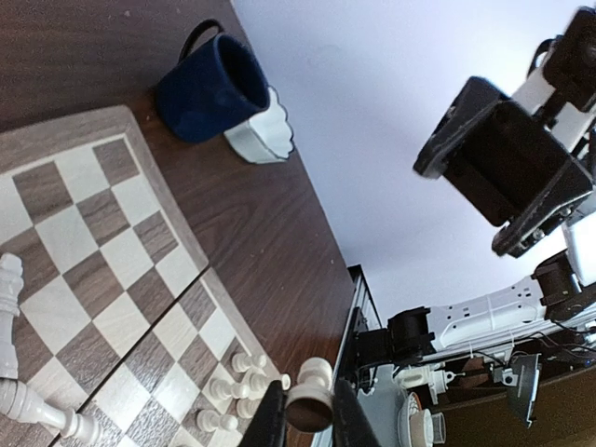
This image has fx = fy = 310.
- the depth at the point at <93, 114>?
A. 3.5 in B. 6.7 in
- B
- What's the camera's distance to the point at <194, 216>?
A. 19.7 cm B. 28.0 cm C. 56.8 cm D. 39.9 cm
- B
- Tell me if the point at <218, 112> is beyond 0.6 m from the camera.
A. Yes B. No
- B
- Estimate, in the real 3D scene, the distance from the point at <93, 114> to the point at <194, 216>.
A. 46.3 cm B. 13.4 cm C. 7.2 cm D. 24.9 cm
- B
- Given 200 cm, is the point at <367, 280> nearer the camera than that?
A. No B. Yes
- B
